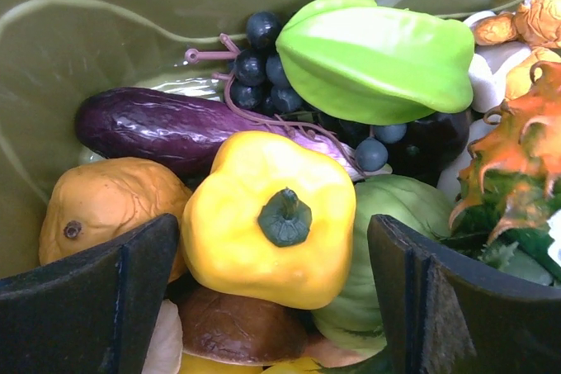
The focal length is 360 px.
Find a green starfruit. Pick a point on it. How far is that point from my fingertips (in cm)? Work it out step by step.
Where the fingertips would meet: pixel (271, 220), depth ≈ 14.9 cm
Green starfruit: pixel (370, 56), depth ≈ 14.5 cm
Ahead = object depth − fingertip depth = 14.5 − 14.9 = -0.4 cm
Right of the fingertips ≈ 4.0 cm
Down from the fingertips ≈ -6.7 cm
Total distance = √(ahead² + right² + down²) = √((-0.4)² + 4.0² + (-6.7)²) = 7.8 cm
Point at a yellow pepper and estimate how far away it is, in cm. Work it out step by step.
Position in the image: (266, 217)
Edges: (189, 200), (351, 235)
Size in pixels = √((351 − 189)² + (235 − 200)²) = 166 px
True size ≈ 6.3 cm
Distance = focal length × true size ÷ size in pixels = 360 × 6.3 ÷ 166 = 13.7 cm
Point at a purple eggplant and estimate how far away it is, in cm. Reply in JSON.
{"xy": [148, 126], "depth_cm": 17.1}
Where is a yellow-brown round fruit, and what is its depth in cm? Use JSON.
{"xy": [102, 205], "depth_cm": 13.0}
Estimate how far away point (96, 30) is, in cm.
14.1
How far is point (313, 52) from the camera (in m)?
0.15
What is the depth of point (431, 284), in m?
0.09
